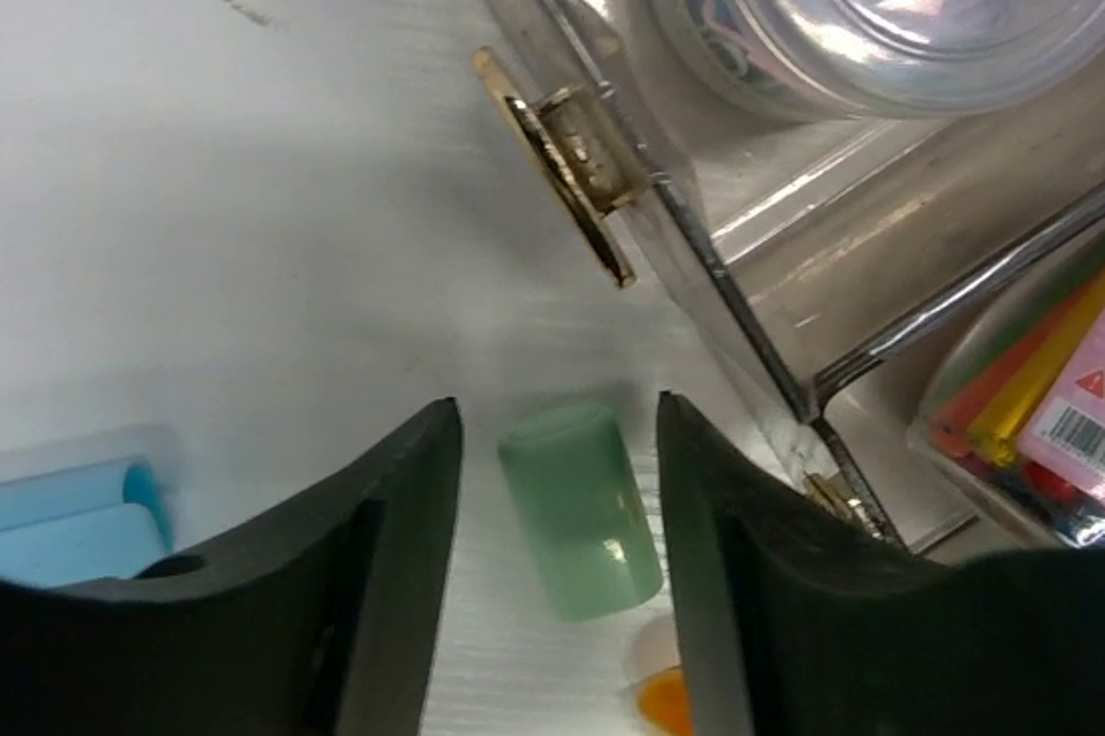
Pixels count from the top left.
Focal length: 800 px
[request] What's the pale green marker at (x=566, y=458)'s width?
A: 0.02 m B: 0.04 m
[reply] A: 0.02 m
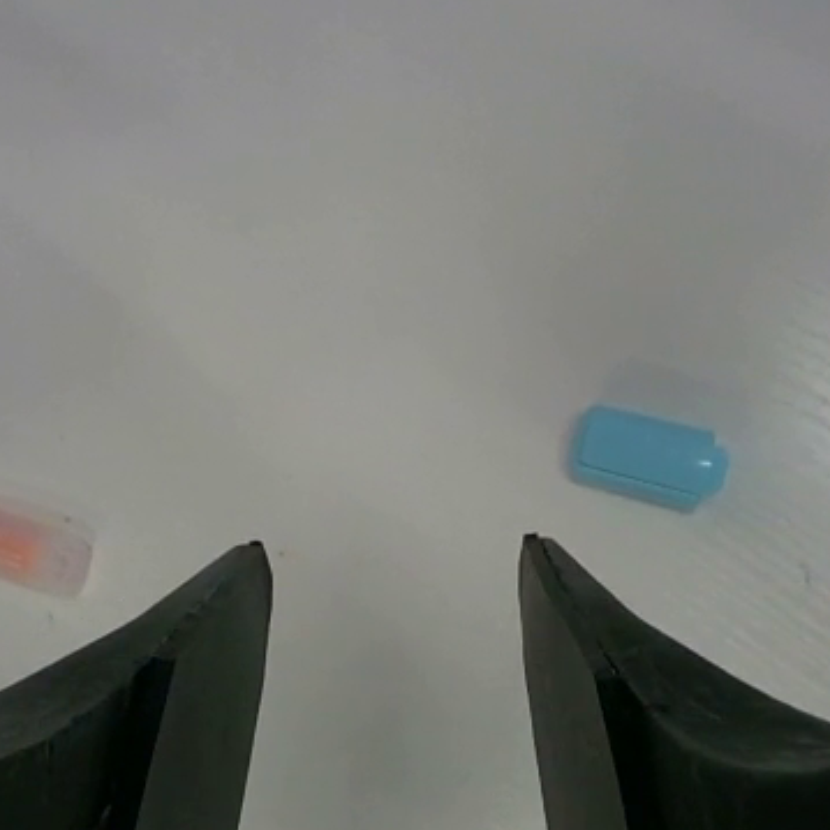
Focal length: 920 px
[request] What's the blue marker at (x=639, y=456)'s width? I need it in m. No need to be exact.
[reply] 0.02 m.
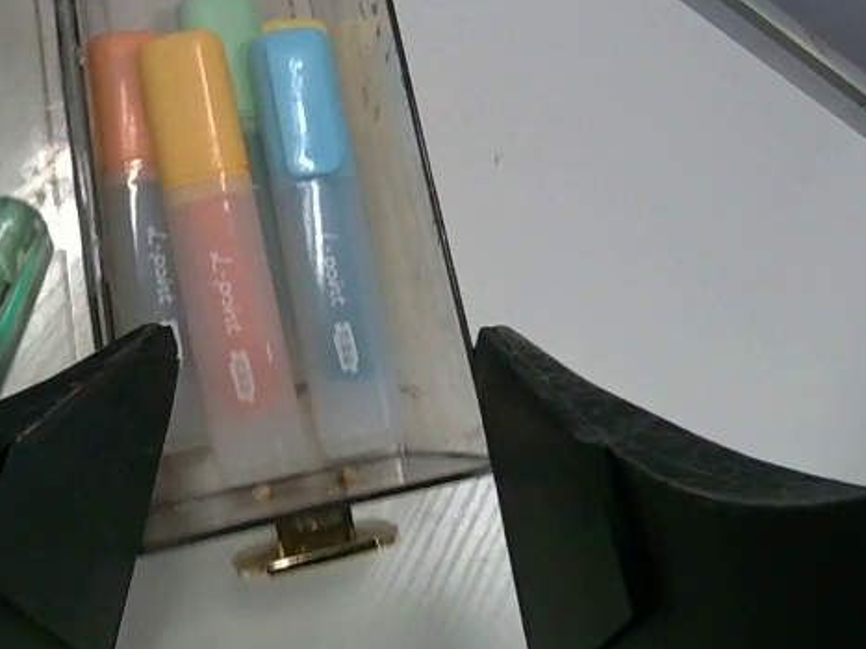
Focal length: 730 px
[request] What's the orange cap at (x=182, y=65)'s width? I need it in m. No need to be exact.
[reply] 0.02 m.
